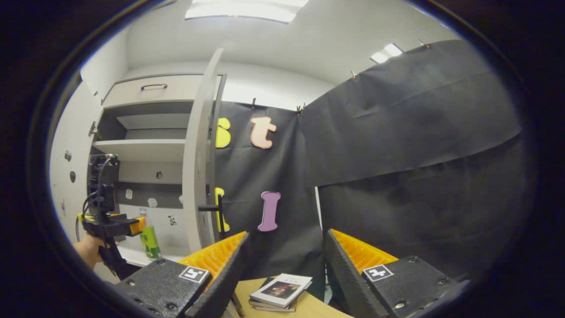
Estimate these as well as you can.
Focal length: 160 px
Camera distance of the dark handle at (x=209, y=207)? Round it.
19 cm.
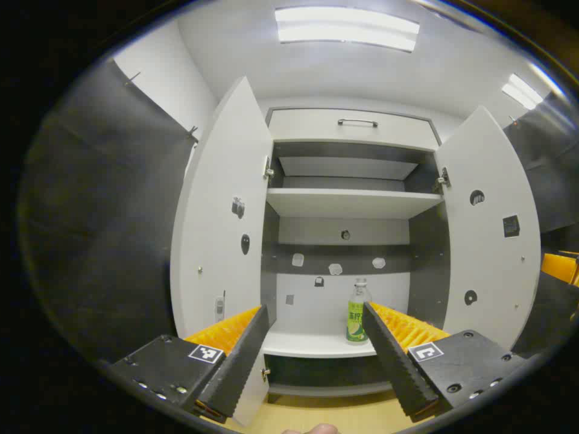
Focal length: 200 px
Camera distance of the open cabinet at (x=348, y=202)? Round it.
49 cm.
